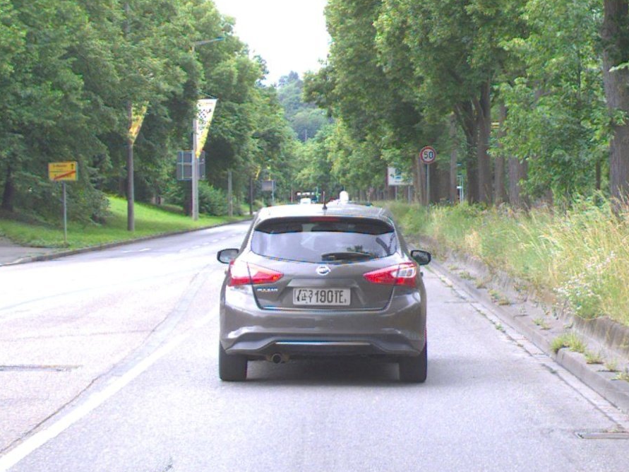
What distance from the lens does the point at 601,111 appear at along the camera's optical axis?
48529 mm

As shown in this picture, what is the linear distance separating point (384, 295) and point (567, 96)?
3706 centimetres

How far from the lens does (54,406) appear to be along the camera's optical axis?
18045mm

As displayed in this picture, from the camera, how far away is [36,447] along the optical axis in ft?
49.4

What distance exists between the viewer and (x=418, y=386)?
20224 millimetres

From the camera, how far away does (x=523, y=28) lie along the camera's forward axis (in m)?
53.7

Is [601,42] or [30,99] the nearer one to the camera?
[601,42]

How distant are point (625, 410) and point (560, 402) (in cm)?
85

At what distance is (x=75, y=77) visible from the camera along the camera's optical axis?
263 feet

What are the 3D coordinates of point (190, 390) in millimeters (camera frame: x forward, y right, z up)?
(19812, -1007, -1252)

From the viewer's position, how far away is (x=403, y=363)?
66.0 feet

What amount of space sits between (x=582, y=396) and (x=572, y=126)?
29.2m

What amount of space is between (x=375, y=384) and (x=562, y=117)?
27.6m

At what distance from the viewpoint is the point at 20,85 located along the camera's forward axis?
77437mm

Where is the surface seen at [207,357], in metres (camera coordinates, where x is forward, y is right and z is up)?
(23.68, -1.05, -1.18)

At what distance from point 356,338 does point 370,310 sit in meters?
0.27

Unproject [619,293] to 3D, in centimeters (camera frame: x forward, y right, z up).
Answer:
(2471, 313, -59)

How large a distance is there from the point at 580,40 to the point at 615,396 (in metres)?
29.5

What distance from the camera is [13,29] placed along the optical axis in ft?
214
